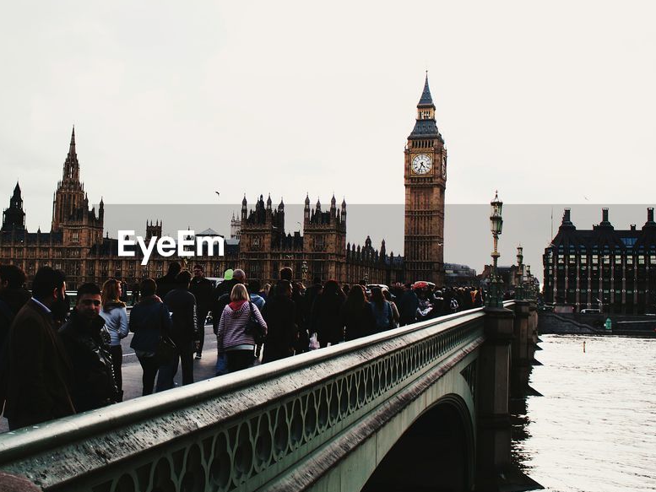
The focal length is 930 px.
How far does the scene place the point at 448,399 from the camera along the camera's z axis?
19884mm

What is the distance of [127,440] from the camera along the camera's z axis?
376cm

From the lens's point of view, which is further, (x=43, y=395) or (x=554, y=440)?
(x=554, y=440)

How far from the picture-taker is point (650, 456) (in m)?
32.9

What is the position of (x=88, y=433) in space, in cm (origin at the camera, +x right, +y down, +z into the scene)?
(-91, 71, 345)

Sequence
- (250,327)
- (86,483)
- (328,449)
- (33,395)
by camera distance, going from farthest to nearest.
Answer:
(250,327) > (328,449) > (33,395) > (86,483)

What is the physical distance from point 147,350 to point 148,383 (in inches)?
30.7

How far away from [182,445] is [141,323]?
639 cm

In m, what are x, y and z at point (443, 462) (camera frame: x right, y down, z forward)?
(3.14, 5.91, 25.69)

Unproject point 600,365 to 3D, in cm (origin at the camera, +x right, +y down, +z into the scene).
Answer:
(2023, 894, 7099)

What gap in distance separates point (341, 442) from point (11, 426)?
3.52 m

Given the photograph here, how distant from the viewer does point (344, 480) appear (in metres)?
8.46

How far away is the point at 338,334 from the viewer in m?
14.1

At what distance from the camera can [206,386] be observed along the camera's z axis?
4.83m

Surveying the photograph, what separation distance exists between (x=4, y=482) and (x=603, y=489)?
90.7 feet

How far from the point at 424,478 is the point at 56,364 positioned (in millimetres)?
22186

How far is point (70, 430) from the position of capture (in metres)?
3.30

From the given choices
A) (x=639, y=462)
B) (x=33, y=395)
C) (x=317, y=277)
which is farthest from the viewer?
(x=639, y=462)

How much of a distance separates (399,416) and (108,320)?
3.90m

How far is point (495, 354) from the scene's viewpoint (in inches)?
1115

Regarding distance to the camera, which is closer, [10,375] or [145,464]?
[145,464]

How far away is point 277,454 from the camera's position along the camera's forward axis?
630cm
